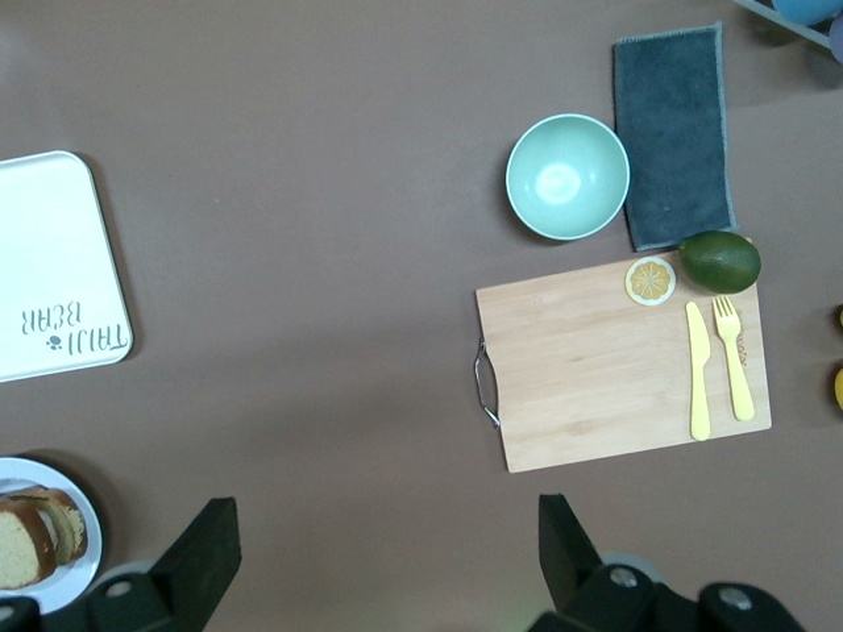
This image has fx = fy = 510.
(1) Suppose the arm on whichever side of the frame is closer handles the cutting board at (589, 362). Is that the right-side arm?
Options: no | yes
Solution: yes
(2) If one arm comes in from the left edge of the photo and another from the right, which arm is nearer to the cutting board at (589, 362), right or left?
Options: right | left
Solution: right
